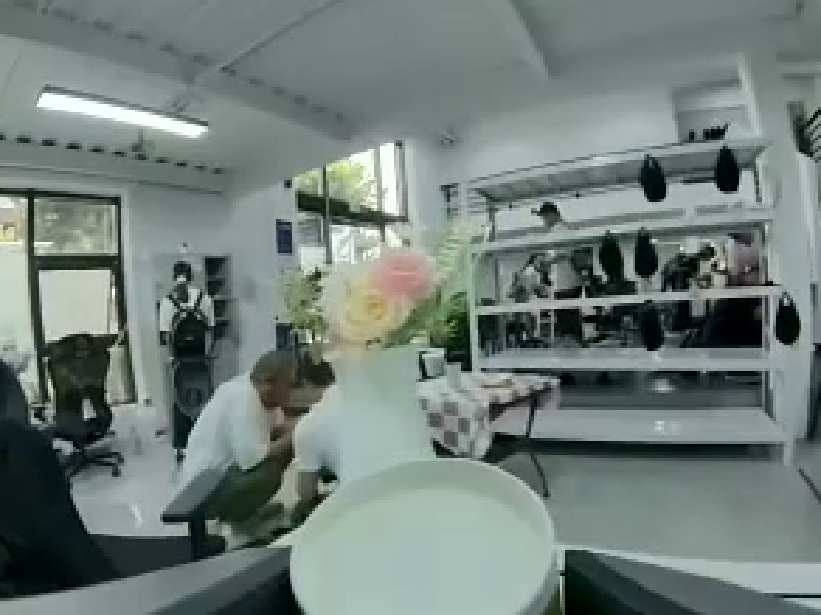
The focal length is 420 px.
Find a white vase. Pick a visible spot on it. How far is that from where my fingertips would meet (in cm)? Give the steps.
Where the fingertips would meet: pixel (411, 546), depth: about 10.7 cm
White vase: pixel (383, 428), depth: about 33.3 cm
Ahead = object depth - fingertip depth = 33.3 - 10.7 = 22.6 cm
Right of the fingertips: about -3.6 cm
Down from the fingertips: about 1.2 cm
Total distance = sqrt(ahead^2 + right^2 + down^2) = sqrt(22.6^2 + (-3.6)^2 + 1.2^2) = 22.9 cm
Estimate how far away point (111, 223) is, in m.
3.74
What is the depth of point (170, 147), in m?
3.60
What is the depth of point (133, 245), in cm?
379.0
